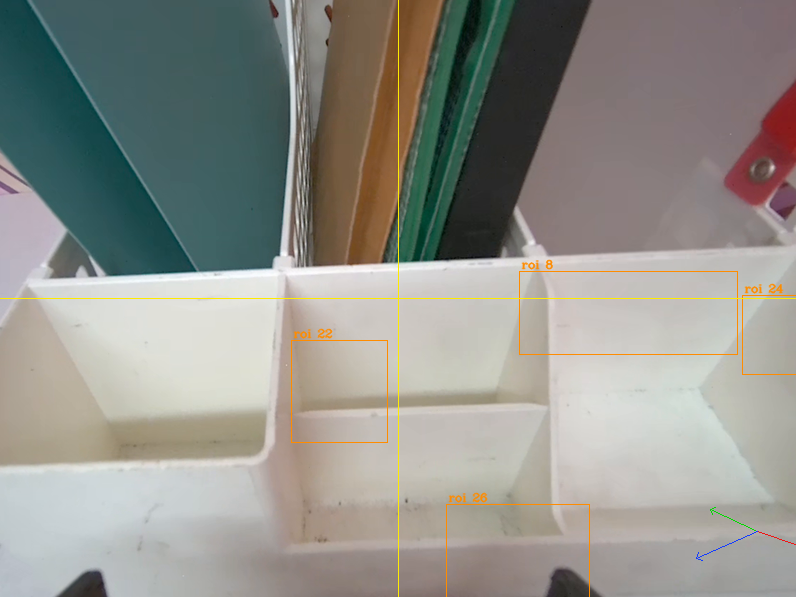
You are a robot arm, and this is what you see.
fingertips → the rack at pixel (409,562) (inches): 2
